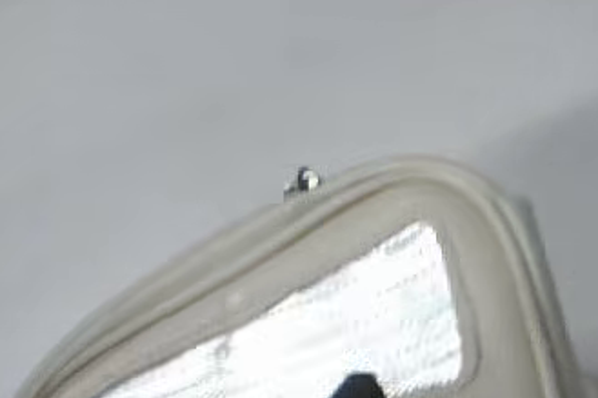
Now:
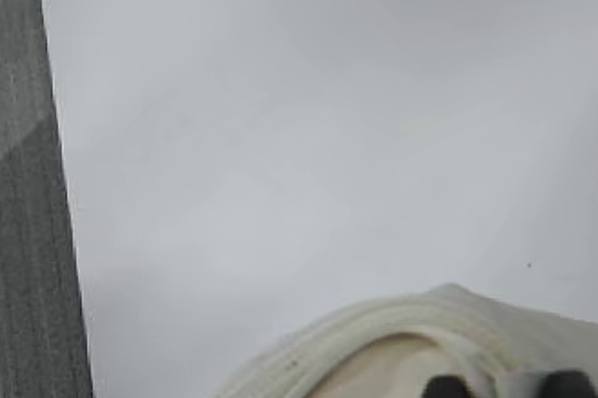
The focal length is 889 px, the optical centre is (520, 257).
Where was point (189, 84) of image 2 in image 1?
[64, 145]
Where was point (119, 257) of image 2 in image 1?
out of view
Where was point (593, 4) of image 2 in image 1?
[436, 124]
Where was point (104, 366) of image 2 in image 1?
out of view
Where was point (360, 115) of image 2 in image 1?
[232, 182]
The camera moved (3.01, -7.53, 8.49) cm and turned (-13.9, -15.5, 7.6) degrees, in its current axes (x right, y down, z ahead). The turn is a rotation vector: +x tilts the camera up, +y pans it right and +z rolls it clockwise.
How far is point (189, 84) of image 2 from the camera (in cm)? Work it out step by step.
Same point in image 1: (64, 145)
Lens distortion: small
Without the rotation = (64, 145) rotated by (13.9, 15.5, -7.6) degrees = (298, -19)
Disparity in x = 298 − 189 = 109 px
Pixels from centre = 298 − 520 = -222 px
Depth = (focal length × move right − pixels from centre × move ahead) ÷ disparity = (889 × 3.01 − (-222) × 8.49) ÷ 109 = (2675.89 − (-1884.78)) ÷ 109 = 4560.67 ÷ 109 = 41.8 cm
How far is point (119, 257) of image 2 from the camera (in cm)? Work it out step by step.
Same point in image 1: out of view, so can't triangulate
Depth by eye ≈ 42.2 cm
